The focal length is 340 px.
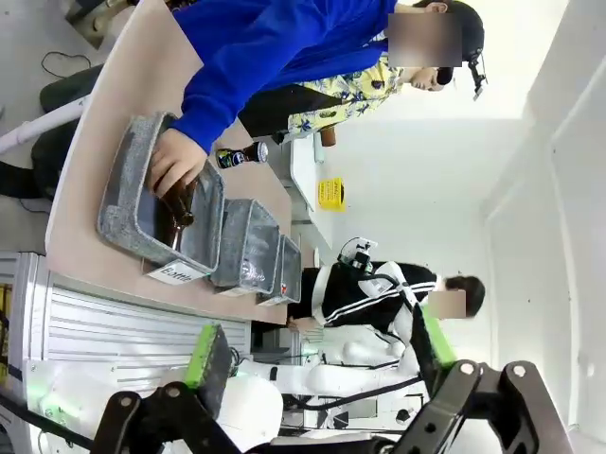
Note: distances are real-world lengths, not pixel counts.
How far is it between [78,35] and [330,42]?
1235 mm

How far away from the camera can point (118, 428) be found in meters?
0.08

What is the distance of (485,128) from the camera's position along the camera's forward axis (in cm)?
240.6

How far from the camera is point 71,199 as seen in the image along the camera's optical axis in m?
0.40

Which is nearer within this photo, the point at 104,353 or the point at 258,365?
the point at 104,353

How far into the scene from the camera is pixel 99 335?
584 mm

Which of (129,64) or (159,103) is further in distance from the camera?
(159,103)

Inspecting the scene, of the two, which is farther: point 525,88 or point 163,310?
point 525,88

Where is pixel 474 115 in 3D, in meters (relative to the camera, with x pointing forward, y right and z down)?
(2.300, 1.314, -0.891)

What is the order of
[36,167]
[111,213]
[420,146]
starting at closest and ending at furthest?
[111,213] → [36,167] → [420,146]

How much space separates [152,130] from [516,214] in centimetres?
337.2

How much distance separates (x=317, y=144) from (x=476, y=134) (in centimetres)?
135.5

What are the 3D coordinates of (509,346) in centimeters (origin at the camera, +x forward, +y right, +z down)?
(296.8, 213.9, 118.6)

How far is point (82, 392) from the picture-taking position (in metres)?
0.46

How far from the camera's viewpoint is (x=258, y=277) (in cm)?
99.7

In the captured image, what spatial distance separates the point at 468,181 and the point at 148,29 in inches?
130.74

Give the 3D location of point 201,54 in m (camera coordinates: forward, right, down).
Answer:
(0.751, -0.254, -0.443)

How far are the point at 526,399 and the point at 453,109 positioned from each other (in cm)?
262.0

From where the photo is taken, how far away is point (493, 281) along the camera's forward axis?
3.40m

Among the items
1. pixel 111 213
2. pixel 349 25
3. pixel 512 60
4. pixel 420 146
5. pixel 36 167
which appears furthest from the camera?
pixel 420 146

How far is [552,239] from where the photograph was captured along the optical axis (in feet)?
7.57

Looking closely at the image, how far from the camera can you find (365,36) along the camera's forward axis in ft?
2.50

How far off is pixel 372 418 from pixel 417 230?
2.12 metres
